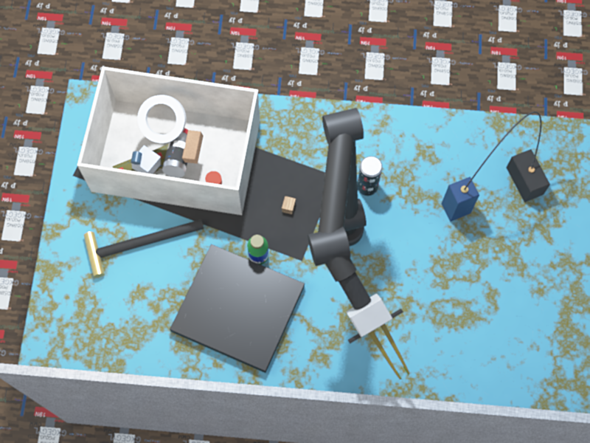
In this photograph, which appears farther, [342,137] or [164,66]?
[164,66]

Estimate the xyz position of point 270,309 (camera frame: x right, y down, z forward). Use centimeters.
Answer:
(-5.8, 20.8, 234.1)

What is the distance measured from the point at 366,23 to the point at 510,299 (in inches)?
51.61

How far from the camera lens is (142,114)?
237.6cm

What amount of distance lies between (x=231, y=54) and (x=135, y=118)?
845mm

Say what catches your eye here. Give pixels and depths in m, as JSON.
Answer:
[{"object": "box", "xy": [192, 146], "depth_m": 2.362}, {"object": "can", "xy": [369, 176], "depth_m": 2.342}]

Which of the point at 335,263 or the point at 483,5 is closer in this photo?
the point at 335,263

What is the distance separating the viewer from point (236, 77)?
128.74 inches

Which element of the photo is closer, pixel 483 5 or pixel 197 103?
pixel 197 103

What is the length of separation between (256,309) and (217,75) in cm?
117.0

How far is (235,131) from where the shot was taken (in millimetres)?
2521

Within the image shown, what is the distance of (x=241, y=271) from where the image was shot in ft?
7.78

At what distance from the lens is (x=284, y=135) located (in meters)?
2.52

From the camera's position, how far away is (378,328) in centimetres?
235.4

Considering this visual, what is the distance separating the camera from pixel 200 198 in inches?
93.81

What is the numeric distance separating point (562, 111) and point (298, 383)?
145.9 centimetres

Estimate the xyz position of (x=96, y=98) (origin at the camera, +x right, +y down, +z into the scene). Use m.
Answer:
(-0.472, -0.292, 2.365)

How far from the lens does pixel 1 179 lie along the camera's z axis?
10.332 feet
